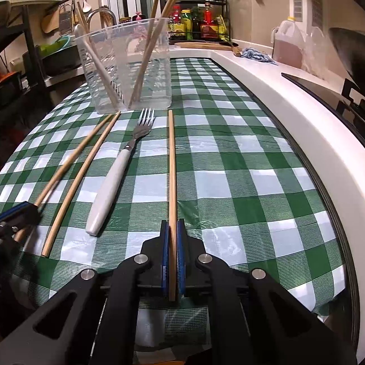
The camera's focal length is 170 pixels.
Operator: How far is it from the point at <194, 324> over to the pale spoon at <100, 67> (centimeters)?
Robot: around 33.1 cm
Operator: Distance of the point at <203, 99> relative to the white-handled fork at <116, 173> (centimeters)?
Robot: around 22.0 cm
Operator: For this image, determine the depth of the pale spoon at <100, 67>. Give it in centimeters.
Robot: around 20.6 cm
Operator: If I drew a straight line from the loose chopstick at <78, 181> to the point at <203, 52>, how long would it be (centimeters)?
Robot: around 70.6 cm
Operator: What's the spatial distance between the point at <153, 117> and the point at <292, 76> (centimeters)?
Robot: around 32.6 cm
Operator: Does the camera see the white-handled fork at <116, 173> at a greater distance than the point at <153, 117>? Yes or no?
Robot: no
